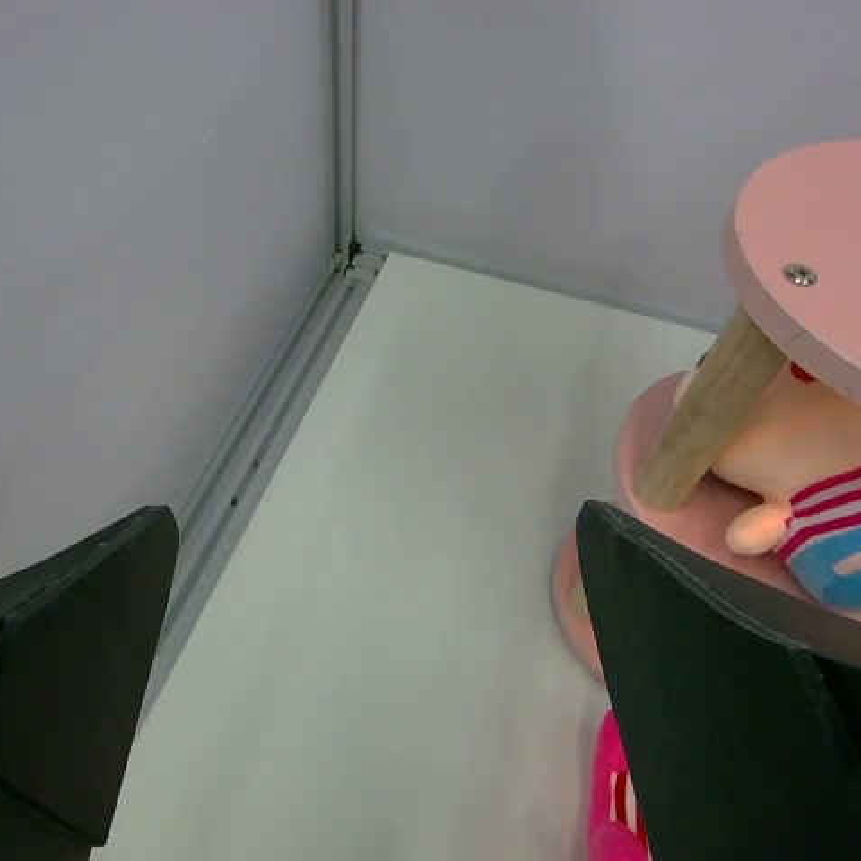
Which way to the wooden support at (741,366) from the tool tip, left or right?
Right
How far to go forward till I'm level with the wooden support at (741,366)? Answer in centimetres. No need to be exact. Say it as you would aloud.
Fifteen centimetres
